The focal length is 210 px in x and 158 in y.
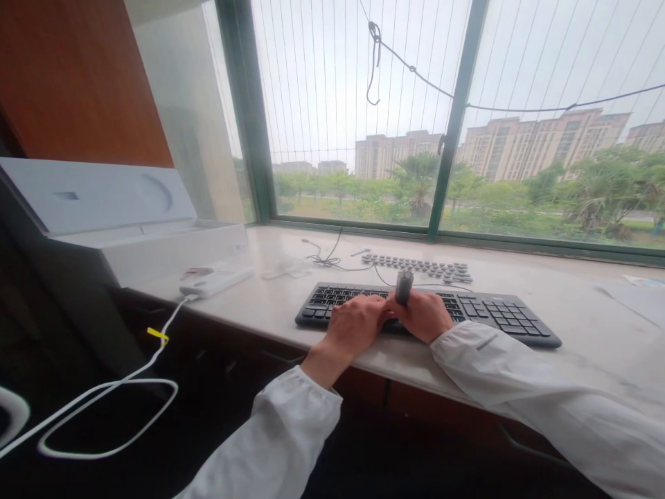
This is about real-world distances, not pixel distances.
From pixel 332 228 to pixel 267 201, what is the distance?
0.506 metres

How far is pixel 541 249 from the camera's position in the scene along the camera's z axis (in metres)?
0.714

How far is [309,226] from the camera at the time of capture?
3.521 ft

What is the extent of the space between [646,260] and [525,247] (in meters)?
0.362

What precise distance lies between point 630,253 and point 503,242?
39.5cm

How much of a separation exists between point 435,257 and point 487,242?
30.6cm

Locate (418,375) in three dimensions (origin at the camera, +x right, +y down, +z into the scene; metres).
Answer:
(0.111, 0.212, 0.261)

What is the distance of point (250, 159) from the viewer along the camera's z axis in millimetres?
1158

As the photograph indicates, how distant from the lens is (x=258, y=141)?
109.8cm

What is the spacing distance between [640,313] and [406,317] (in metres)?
0.506

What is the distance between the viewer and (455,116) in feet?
2.157

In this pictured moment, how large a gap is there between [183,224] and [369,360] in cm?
86.5

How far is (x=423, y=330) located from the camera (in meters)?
0.292

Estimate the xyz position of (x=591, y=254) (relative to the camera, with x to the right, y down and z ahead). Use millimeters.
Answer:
(934, 22, 640)

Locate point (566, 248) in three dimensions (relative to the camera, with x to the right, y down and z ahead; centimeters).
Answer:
(86.7, -0.3, 66.9)

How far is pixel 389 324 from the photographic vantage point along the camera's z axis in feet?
1.179

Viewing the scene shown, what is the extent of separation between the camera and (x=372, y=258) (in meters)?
0.693

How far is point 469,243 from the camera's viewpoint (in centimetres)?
80.4
